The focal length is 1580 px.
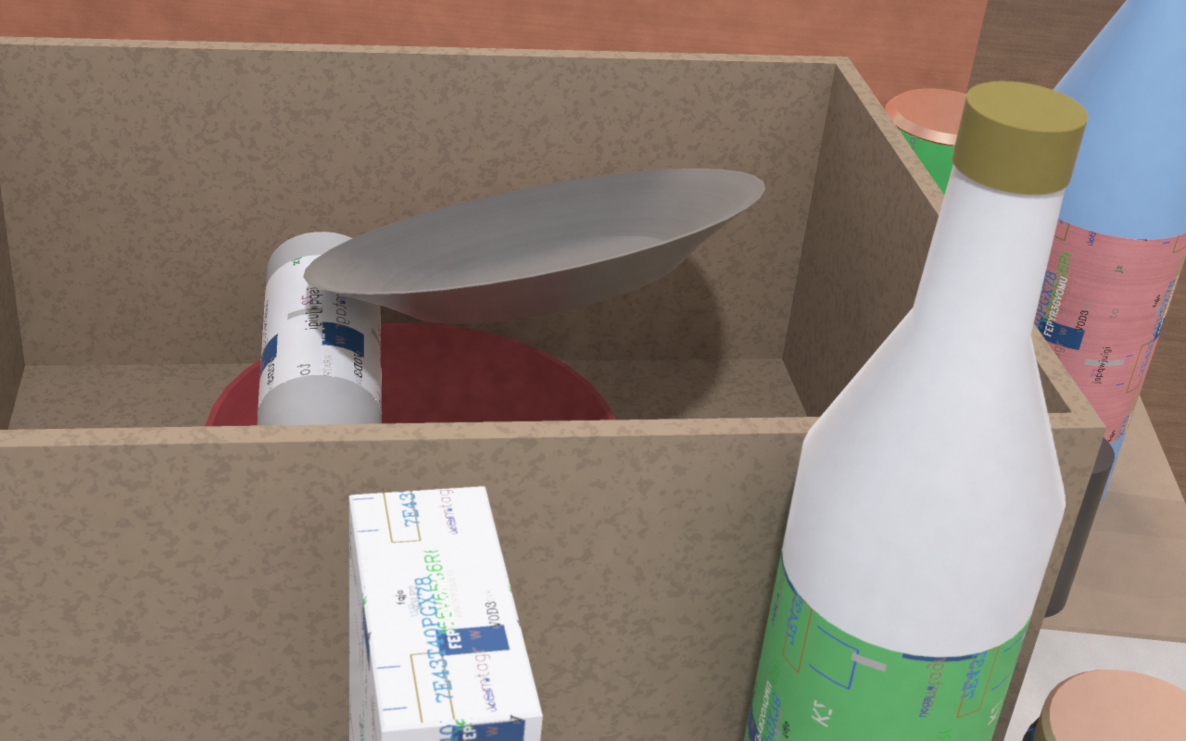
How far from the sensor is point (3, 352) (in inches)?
28.31

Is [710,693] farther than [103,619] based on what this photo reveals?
Yes

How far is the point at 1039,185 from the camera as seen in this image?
1.271ft

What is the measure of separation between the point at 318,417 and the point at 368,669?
0.237 meters

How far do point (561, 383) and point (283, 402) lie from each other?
16.0cm

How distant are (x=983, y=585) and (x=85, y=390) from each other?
482mm

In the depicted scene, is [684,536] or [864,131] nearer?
[684,536]

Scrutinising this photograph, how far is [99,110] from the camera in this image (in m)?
0.703

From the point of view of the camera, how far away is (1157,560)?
725 mm

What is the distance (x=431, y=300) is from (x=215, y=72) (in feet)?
0.653

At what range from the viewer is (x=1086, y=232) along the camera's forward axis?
66.6 centimetres

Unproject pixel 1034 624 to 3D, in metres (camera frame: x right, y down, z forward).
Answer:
(0.155, 0.089, 0.553)

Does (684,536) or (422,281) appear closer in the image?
(684,536)

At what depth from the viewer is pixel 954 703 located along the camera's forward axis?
0.456 metres

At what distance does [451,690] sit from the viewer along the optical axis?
0.372 m

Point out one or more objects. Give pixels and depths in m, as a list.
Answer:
- plate (536, 245): 0.700 m

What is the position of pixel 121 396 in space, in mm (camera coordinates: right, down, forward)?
(-226, 13, 756)

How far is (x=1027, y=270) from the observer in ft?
1.319
